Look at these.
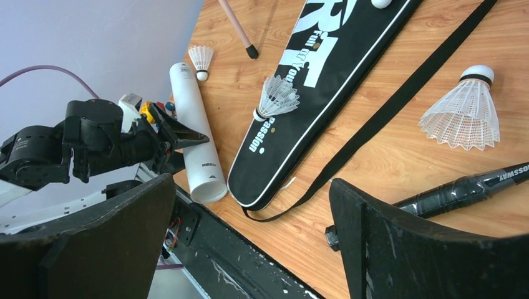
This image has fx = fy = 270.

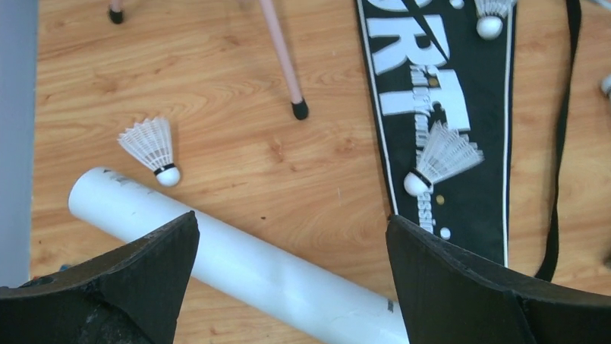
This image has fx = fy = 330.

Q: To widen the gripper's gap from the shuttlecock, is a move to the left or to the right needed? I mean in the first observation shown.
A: left
